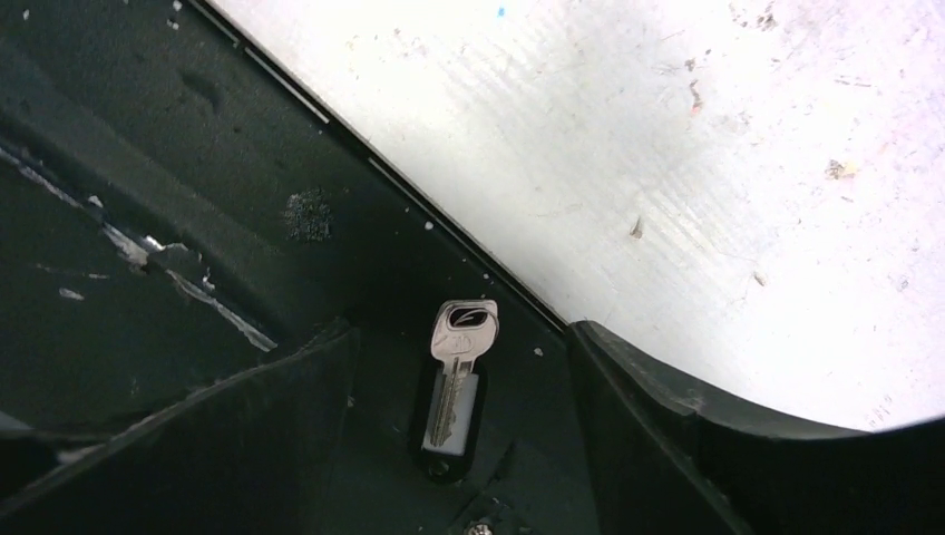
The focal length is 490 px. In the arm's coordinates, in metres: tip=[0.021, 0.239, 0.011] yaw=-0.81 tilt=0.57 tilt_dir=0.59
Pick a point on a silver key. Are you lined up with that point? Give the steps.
Silver key: at (467, 318)
Going straight down, the gripper lands at: (458, 320)
Error right in the image ≈ 0.003 m
Error up in the image ≈ 0.000 m
Image right, in the arm's axes = (cos(yaw), sin(yaw)) = (cos(-0.81), sin(-0.81)) = (0.689, -0.724)
Image up, in the arm's axes = (-sin(yaw), cos(yaw)) = (0.724, 0.689)
Move = error right × image right + error up × image up = 0.003 × (0.689, -0.724) + 0.000 × (0.724, 0.689) = (0.002, -0.002) m
Target = tip + move = (0.021, 0.239) + (0.002, -0.002) = (0.023, 0.237) m
Length of the move = √(0.002² + (-0.002)²) = 0.003 m
Lined up (within 0.02 m)? 0.003 < 0.02, so yes
